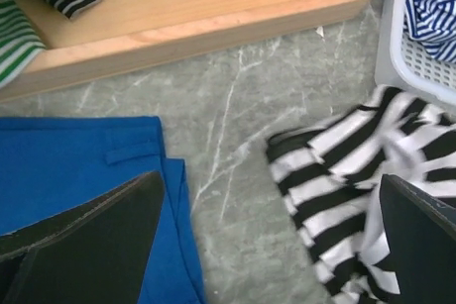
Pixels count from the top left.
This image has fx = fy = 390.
To line up with the gripper, the green-and-white striped garment near (x=4, y=41) must be moved to the right in this image.
The green-and-white striped garment near (x=4, y=41) is the target; the vertical direction the blue cloth near (x=37, y=167) needs to travel in the image is up.
To line up with the blue cloth near (x=37, y=167), the gripper should sidestep left.
